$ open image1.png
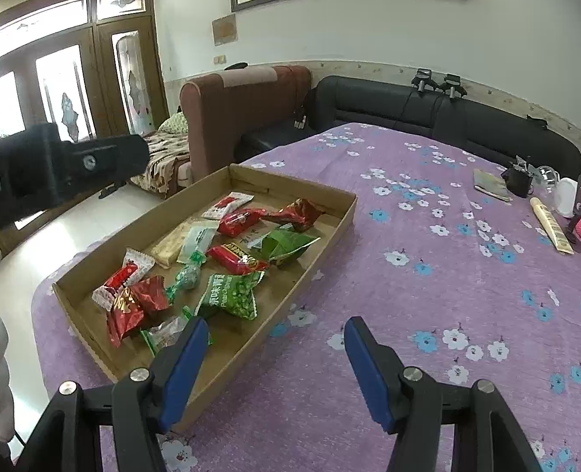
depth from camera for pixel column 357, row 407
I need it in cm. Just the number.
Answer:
15.1
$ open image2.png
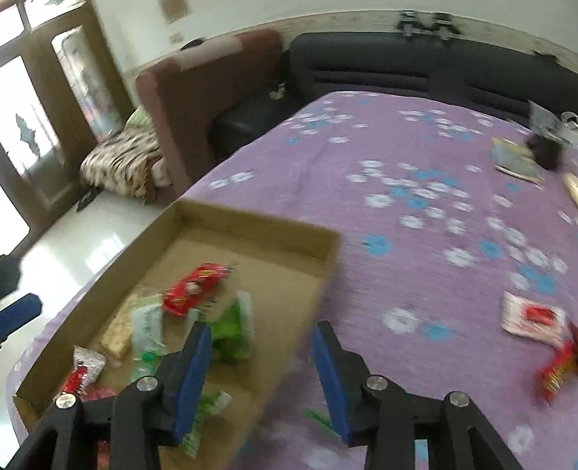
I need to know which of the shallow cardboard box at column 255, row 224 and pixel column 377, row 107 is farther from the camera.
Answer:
pixel column 377, row 107
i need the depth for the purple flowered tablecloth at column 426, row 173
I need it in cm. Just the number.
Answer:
34.8
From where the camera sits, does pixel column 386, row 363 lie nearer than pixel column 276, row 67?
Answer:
yes
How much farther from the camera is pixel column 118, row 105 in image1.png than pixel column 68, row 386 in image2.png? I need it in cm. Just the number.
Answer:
213.3
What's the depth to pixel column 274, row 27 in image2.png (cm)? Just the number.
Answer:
153.2
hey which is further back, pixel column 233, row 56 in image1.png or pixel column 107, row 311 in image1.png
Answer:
pixel column 233, row 56 in image1.png
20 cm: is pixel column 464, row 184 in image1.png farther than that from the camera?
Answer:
yes
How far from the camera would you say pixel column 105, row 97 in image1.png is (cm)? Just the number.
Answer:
212.1
